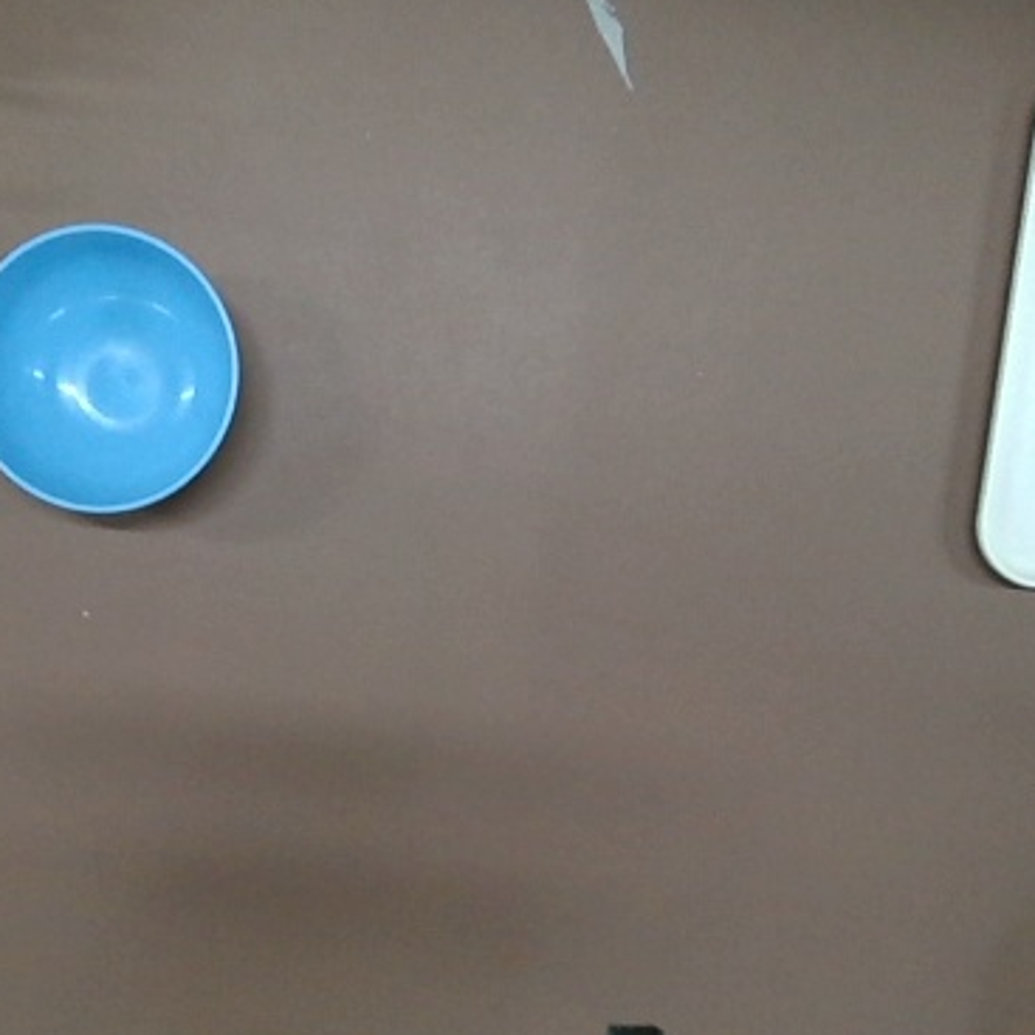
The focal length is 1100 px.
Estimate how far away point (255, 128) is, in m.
0.552
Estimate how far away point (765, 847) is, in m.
0.592
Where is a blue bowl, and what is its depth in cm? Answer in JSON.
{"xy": [100, 356], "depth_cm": 55.4}
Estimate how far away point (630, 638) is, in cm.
58.0
